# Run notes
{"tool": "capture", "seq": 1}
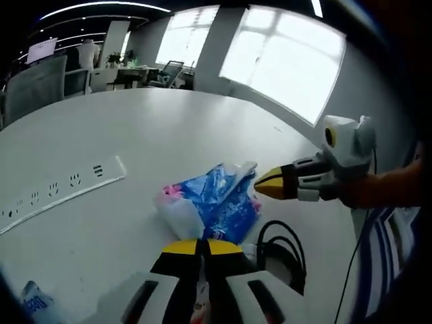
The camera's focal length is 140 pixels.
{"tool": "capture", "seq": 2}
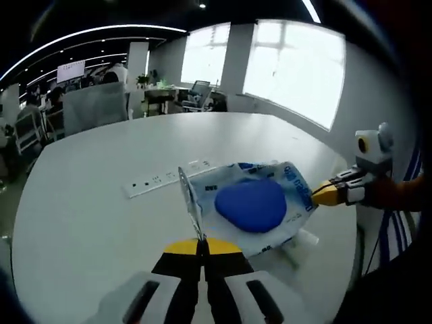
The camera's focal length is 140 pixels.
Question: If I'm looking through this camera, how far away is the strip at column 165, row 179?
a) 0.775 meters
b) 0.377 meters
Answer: b)

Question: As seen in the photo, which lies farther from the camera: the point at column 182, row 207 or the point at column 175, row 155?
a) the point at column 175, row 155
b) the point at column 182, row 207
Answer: a)

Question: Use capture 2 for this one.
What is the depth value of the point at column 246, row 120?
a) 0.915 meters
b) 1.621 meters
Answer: a)

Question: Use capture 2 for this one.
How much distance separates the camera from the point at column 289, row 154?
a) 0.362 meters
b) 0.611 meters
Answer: b)

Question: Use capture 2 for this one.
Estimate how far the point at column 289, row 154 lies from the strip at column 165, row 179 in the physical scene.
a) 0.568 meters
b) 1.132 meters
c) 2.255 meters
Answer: a)

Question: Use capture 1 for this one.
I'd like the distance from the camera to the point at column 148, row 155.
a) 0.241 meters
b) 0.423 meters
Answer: a)

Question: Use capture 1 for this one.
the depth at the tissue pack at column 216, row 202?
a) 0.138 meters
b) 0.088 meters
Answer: a)

